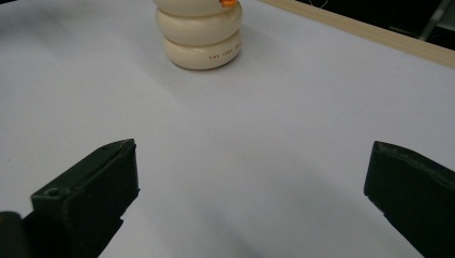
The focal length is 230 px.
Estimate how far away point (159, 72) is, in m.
0.289
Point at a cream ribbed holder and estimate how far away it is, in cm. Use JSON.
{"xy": [200, 24], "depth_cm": 24.2}
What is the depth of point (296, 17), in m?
0.376
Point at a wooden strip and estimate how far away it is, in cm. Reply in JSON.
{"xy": [440, 55], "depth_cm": 32.9}
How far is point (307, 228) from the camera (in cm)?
16.0
